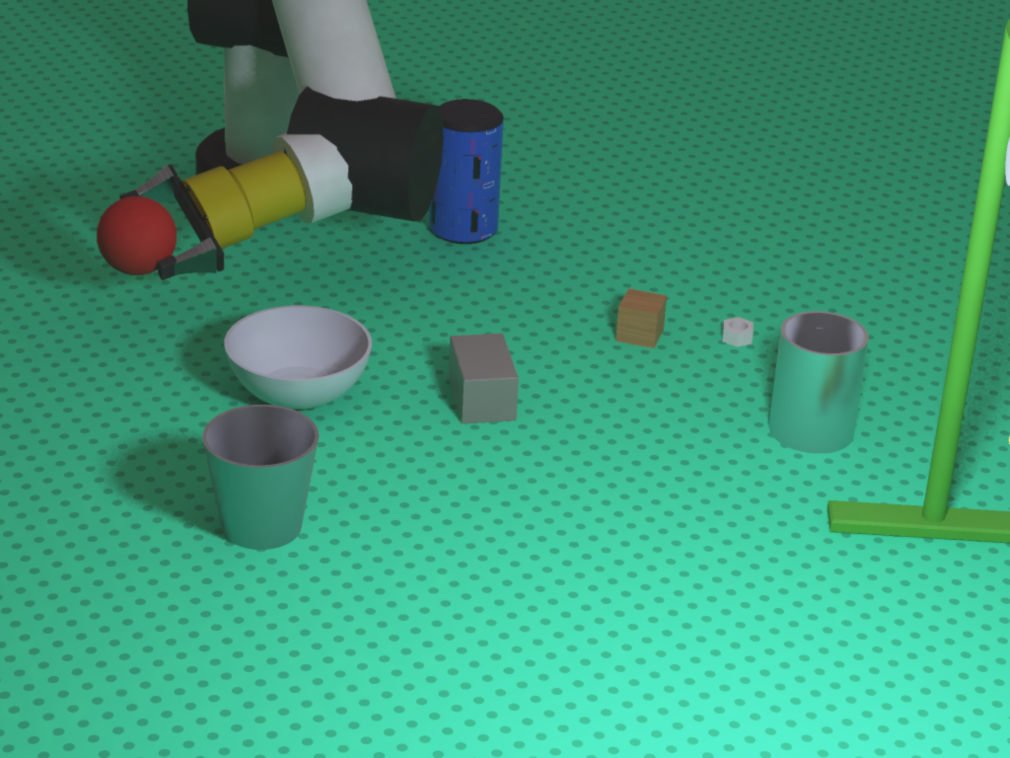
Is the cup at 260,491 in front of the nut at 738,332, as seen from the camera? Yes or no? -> Yes.
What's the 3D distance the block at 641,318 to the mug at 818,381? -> About 0.21 meters, straight-line.
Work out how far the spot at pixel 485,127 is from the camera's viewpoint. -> Roughly 2.08 meters.
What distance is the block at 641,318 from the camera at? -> Estimated at 1.98 meters.
